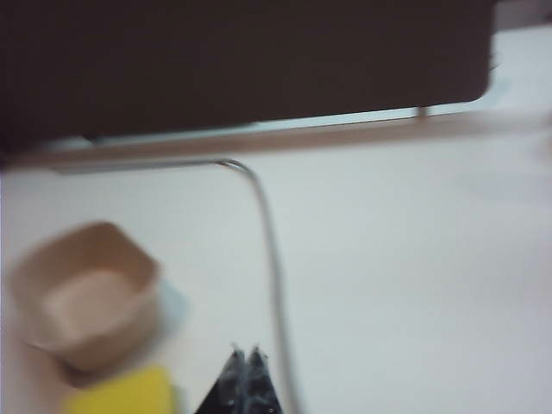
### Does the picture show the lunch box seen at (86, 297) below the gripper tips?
no

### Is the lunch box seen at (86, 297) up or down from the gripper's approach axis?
down

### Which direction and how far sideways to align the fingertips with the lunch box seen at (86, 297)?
left: 19.9 cm

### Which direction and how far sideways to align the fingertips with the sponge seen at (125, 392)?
left: 9.6 cm

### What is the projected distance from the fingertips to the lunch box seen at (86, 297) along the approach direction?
approximately 23.5 cm

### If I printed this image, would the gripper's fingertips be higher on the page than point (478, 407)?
yes

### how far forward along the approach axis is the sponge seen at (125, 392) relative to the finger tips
approximately 9.4 cm

